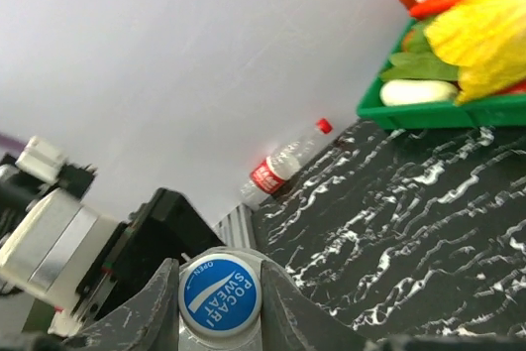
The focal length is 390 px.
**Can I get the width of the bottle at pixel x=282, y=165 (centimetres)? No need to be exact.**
6 centimetres

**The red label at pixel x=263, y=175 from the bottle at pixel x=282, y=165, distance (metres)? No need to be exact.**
0.05 metres

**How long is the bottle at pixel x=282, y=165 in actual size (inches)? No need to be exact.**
9 inches

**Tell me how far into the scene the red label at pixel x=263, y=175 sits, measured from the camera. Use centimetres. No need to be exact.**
80 centimetres

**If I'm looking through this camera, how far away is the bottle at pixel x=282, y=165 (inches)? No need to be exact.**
31 inches

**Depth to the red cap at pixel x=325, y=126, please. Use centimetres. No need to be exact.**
75 centimetres

